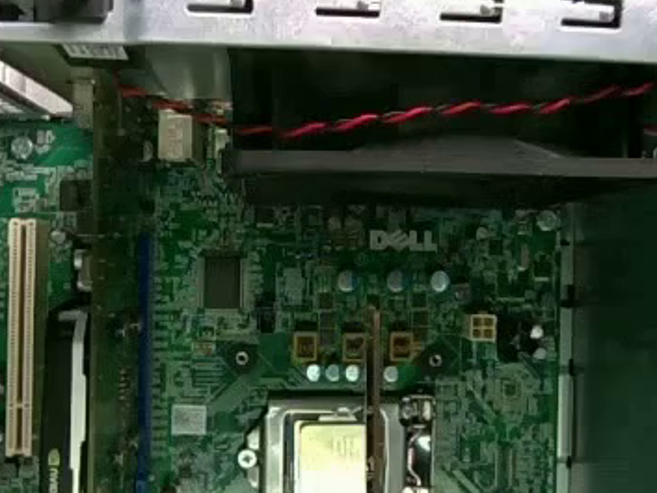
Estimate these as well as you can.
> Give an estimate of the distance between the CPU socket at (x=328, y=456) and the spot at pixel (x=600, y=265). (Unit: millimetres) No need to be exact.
125 millimeters
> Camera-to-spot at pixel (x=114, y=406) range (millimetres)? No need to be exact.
231 millimeters
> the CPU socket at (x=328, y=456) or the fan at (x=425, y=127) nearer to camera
the fan
